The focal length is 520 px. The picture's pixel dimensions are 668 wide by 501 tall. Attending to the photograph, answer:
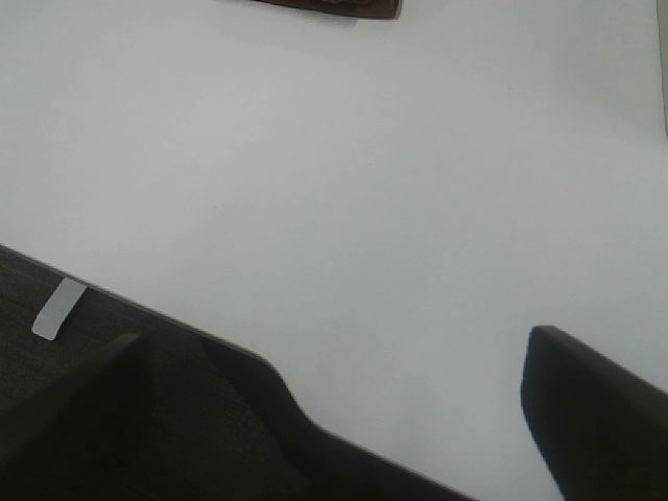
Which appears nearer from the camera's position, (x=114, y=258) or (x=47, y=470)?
(x=47, y=470)

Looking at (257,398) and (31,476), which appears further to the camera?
(257,398)

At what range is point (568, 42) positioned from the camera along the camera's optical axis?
0.461 m

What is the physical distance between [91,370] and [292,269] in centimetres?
27.4

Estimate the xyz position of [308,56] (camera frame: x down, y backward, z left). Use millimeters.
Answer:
(-156, -464, 23)

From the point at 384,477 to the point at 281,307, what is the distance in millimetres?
125

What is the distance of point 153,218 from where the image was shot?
393 mm

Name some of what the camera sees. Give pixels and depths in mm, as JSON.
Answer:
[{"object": "small white label", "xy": [60, 309], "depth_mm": 1229}]

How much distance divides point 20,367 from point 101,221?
3.281 ft

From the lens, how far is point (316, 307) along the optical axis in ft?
1.175

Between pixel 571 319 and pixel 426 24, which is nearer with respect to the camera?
pixel 571 319

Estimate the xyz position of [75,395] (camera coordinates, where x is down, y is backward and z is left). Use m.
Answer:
(0.027, -0.089, 0.044)

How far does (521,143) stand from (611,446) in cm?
35.8

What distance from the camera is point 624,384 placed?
91 millimetres

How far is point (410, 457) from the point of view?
12.34 inches

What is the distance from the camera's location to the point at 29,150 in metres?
0.425

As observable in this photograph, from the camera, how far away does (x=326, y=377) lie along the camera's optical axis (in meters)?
0.337

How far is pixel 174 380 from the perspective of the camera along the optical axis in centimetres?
115.8
